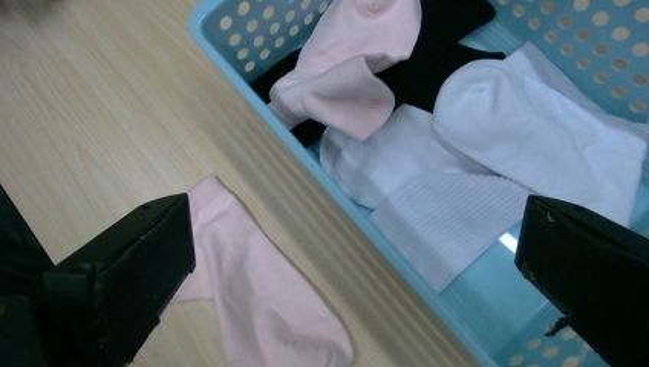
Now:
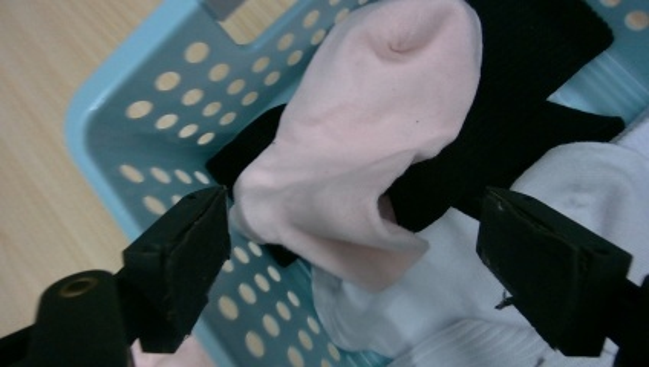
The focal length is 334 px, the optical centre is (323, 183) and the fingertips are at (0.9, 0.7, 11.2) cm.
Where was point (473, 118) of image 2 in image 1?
[417, 49]
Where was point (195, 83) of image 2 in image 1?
[255, 15]
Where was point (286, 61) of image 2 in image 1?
[303, 20]
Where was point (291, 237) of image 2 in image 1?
[312, 103]
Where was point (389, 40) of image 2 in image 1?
[367, 3]
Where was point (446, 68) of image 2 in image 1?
[400, 19]
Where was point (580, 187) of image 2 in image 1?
[479, 78]
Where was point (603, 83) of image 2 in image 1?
[493, 37]
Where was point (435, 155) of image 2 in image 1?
[396, 63]
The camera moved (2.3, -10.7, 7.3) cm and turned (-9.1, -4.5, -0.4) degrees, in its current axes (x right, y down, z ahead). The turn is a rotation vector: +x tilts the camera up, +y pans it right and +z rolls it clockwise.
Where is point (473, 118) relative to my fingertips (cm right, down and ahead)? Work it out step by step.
Match in image 1: (417, 49)
Lens distortion: small
With the camera's turn undone = (417, 49) rotated by (9.1, 4.5, 0.4) degrees = (457, -21)
Disparity in y = -21 - 118 = -139 px
Pixels from centre = -21 - 183 = -204 px
Depth = (focal length * move down - pixels from centre * move ahead) / disparity = (334 * (-10.7) - (-204) * 7.3) / (-139) = (-3573.8 - (-1489.2)) / (-139) = -2084.6 / (-139) = 15.0 cm
Right of the camera = (x - centre x) * depth / focal length = (473 - 323) * 15.0 / 334 = 6.7 cm
Down from the camera = (y - centre y) * depth / focal length = (118 - 183) * 15.0 / 334 = -2.9 cm
From the fingertips = (right, down, depth) - fingertips = (6.7, -2.9, 15.0) - (0.9, 0.7, 11.2) = (5.8, -3.6, 3.8) cm
Would the fingertips close on that exact spot? no
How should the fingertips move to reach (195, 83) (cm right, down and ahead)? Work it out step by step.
Match in image 1: (255, 15)
Lens distortion: small
With the camera's turn undone = (255, 15) rotated by (9.1, 4.5, 0.4) degrees = (278, -55)
Disparity in y = -55 - 83 = -138 px
Pixels from centre = -55 - 183 = -238 px
Depth = (focal length * move down - pixels from centre * move ahead) / disparity = (334 * (-10.7) - (-238) * 7.3) / (-138) = (-3573.8 - (-1737.4)) / (-138) = -1836.4 / (-138) = 13.3 cm
Right of the camera = (x - centre x) * depth / focal length = (195 - 323) * 13.3 / 334 = -5.1 cm
Down from the camera = (y - centre y) * depth / focal length = (83 - 183) * 13.3 / 334 = -4.0 cm
From the fingertips = (right, down, depth) - fingertips = (-5.1, -4.0, 13.3) - (0.9, 0.7, 11.2) = (-6.0, -4.7, 2.1) cm
Would the fingertips close on that exact spot? no
